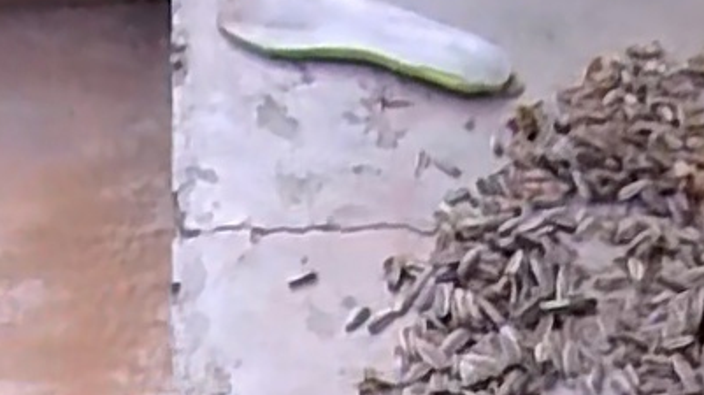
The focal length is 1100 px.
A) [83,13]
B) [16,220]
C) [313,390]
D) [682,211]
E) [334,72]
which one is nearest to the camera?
[313,390]

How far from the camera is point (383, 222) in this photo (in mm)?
693

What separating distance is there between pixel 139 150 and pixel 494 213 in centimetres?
112.4

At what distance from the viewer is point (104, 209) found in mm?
1650

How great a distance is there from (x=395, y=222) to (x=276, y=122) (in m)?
0.125

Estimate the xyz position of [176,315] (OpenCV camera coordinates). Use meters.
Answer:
(-0.105, 0.070, 0.656)

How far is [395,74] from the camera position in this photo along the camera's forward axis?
30.64 inches

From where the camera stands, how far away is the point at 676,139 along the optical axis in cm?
72.5

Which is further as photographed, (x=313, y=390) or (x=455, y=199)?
(x=455, y=199)

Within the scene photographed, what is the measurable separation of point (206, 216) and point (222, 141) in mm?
73

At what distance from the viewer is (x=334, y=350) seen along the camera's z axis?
24.67 inches

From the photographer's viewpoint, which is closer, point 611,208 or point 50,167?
point 611,208

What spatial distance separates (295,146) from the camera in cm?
73.9

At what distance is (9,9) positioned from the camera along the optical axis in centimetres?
184.3

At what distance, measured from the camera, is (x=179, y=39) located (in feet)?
2.714

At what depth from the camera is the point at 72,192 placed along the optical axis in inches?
66.59

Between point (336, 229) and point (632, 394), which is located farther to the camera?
point (336, 229)

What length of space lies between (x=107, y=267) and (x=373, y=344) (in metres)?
1.026

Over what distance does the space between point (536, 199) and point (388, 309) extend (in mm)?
122

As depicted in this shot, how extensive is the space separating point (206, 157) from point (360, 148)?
0.341 feet

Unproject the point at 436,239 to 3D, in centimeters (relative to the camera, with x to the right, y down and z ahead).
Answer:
(5.1, 2.5, 67.0)

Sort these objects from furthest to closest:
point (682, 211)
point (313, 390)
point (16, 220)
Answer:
point (16, 220) > point (682, 211) > point (313, 390)

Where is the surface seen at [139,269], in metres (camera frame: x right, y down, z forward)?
(-0.302, 0.102, 1.564)
